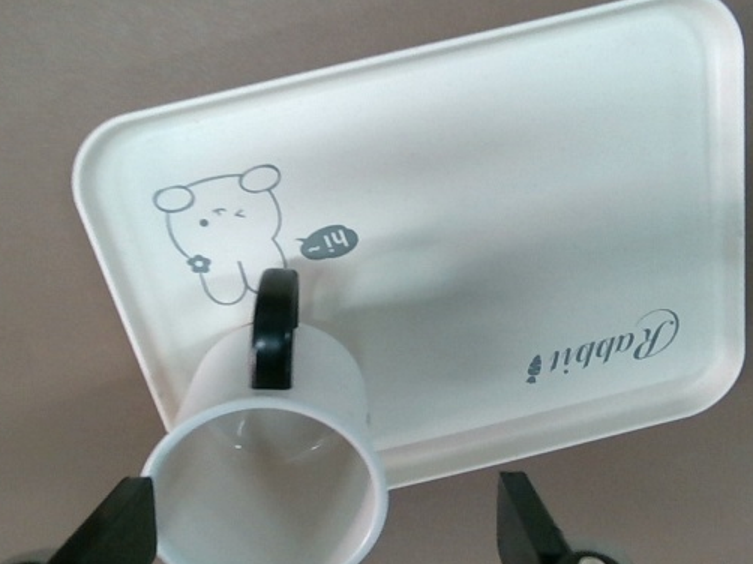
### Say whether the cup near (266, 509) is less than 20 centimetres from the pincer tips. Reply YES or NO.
YES

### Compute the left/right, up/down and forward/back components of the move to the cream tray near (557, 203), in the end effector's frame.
Right: 10.4 centimetres; up: 8.3 centimetres; forward: 12.9 centimetres

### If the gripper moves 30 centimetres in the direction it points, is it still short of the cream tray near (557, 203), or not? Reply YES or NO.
NO

